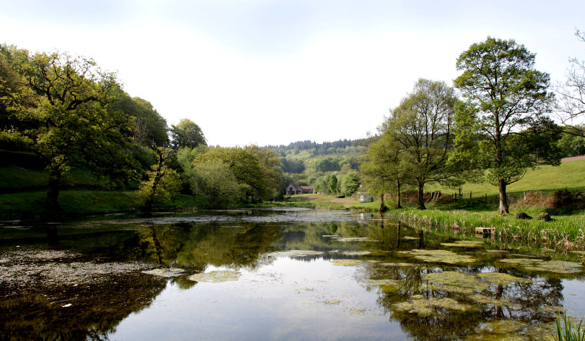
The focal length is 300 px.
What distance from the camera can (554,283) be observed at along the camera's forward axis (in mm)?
8453

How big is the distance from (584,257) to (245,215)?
31.1 metres

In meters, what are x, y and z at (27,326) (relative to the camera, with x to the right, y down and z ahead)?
(-4.63, 2.71, 5.28)

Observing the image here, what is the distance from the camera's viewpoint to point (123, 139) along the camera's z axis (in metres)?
31.3

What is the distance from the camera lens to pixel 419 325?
18.7ft

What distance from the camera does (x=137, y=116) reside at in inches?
2564

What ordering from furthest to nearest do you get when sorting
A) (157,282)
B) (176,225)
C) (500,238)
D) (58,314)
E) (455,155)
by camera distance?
(455,155) → (176,225) → (500,238) → (157,282) → (58,314)

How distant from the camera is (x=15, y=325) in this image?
5.30 m

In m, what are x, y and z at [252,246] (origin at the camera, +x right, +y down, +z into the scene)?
(-1.92, 3.66, 14.62)

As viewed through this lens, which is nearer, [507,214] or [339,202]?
[507,214]

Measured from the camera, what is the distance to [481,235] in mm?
18250

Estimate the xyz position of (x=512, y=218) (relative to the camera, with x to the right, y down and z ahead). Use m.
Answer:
(13.42, 2.96, 18.48)

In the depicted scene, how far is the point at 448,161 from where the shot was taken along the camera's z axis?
92.9ft

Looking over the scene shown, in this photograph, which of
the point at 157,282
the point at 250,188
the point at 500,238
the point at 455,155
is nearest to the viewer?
the point at 157,282

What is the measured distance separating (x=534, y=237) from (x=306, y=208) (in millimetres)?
46786

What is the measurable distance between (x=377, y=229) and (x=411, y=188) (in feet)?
60.1

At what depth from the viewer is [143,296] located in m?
7.03

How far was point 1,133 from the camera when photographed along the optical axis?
82.0ft

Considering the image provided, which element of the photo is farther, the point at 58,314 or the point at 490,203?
the point at 490,203

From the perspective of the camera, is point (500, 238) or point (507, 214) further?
point (507, 214)

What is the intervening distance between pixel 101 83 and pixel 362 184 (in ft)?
118

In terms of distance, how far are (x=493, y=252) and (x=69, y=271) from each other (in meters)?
15.9

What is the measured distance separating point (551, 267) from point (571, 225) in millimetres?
6309
